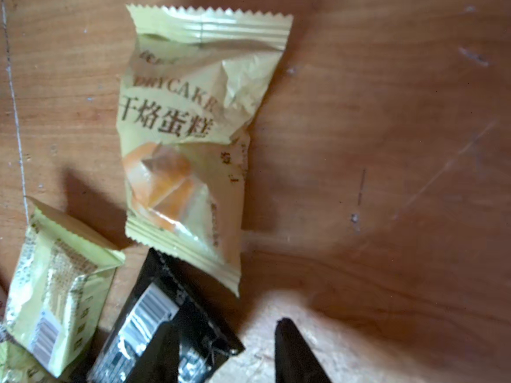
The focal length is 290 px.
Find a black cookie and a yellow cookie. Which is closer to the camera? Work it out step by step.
Black cookie: pixel (142, 314), depth ≈ 11.8 cm
Yellow cookie: pixel (187, 141), depth ≈ 8.8 cm
Depths: 8.8 < 11.8
Closer: yellow cookie
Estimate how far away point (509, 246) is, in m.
0.081
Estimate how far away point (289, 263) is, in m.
0.107
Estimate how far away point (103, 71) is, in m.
0.135
